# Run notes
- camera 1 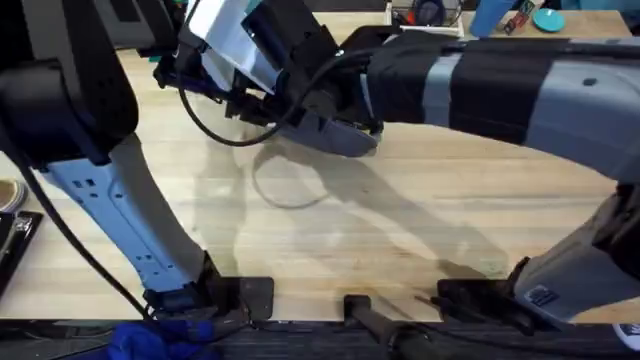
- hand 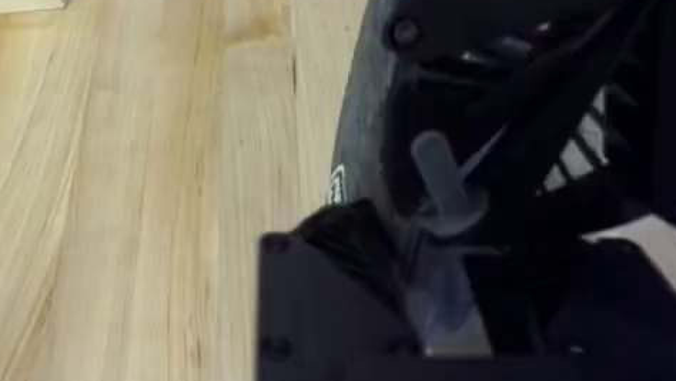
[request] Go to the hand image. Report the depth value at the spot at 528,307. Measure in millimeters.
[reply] 152 mm
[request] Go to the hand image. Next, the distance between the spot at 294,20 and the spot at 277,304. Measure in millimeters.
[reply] 258 mm
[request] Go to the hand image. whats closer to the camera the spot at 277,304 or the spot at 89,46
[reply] The spot at 277,304
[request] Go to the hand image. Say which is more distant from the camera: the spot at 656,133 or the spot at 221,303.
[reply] The spot at 221,303
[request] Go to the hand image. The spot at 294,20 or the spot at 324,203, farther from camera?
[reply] The spot at 294,20
